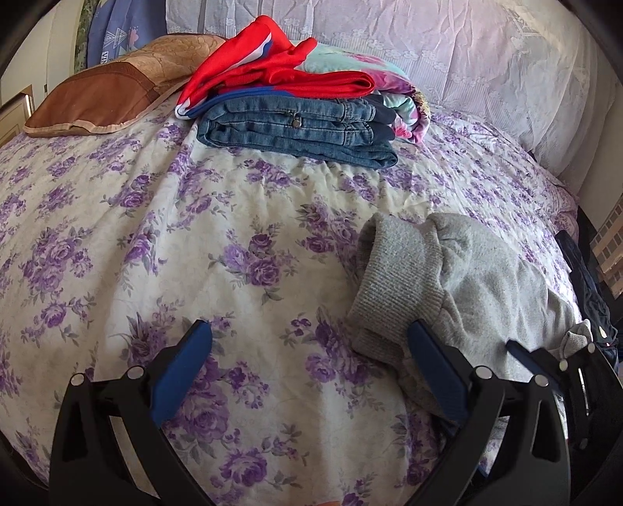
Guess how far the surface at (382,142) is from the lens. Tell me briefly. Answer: That's 27.6 centimeters.
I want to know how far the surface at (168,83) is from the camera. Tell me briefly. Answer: The depth is 28.1 centimeters.
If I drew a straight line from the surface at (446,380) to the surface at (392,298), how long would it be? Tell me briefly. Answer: It comes to 5.3 centimeters.
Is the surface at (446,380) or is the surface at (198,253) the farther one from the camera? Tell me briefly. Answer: The surface at (198,253) is further.
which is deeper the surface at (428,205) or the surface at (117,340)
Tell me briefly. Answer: The surface at (428,205), I'd say.
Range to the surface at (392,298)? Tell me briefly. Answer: About 11.8 centimeters.
